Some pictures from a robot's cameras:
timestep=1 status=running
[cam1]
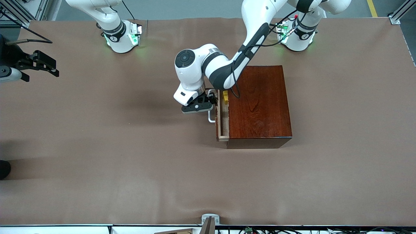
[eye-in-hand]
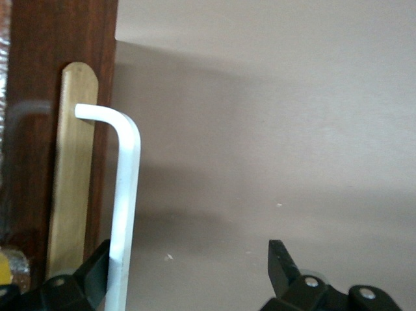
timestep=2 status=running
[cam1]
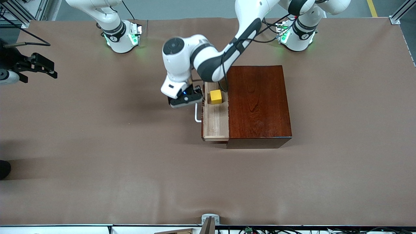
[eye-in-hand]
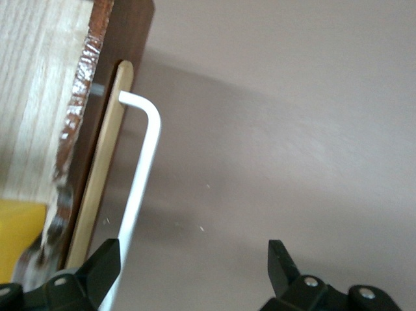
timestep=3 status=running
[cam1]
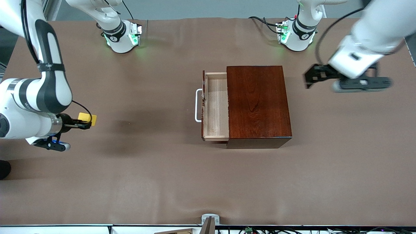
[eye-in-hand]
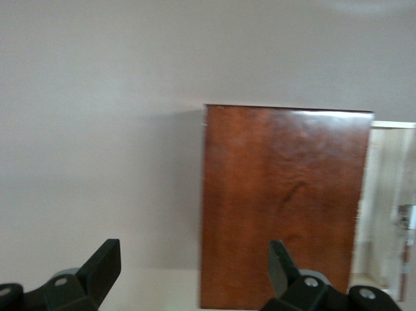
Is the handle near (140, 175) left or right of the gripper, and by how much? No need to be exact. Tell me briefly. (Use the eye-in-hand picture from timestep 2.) 3 cm left, approximately.
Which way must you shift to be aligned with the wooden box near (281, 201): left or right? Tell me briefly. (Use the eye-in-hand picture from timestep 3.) Going by the photo, right.
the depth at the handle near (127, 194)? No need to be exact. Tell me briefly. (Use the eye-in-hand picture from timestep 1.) I'd say 12 cm.
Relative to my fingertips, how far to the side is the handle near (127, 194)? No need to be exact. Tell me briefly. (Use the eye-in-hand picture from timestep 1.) Something like 3 cm left.
